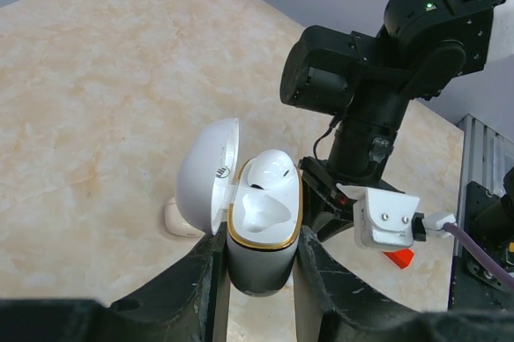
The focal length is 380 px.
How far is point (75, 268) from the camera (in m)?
0.353
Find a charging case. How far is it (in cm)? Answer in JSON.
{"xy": [216, 194], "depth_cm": 11.5}
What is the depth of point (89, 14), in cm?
55.1
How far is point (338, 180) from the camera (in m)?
0.372
